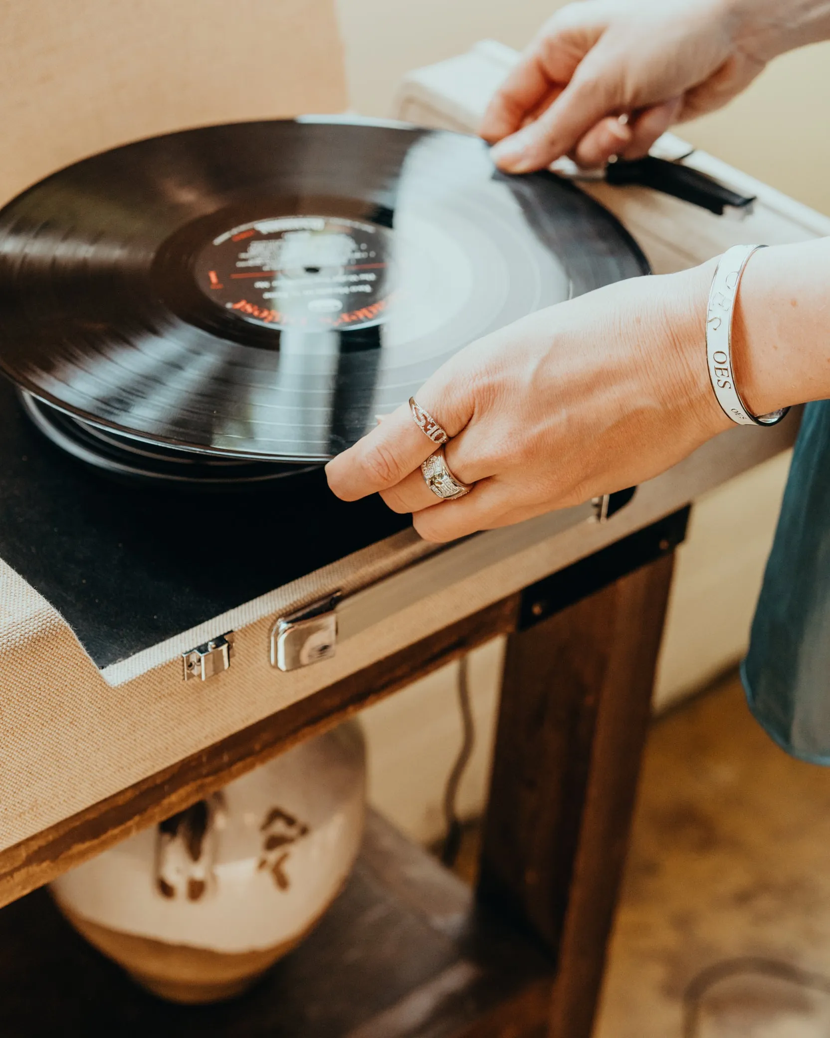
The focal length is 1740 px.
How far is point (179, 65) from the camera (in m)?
1.03
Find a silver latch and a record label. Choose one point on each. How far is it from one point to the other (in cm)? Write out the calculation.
Silver latch: pixel (305, 636), depth ≈ 75.9 cm
Record label: pixel (300, 272), depth ≈ 86.7 cm
Offset across the image ≈ 17.4 cm
Depth offset = 86.7 - 75.9 = 10.8 cm
Total distance = √(offset across the image² + depth offset²) = √(17.4² + 10.8²) = 20.5 cm
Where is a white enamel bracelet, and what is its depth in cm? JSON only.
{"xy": [725, 336], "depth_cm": 75.9}
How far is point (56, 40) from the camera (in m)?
0.96
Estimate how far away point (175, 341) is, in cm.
80.2
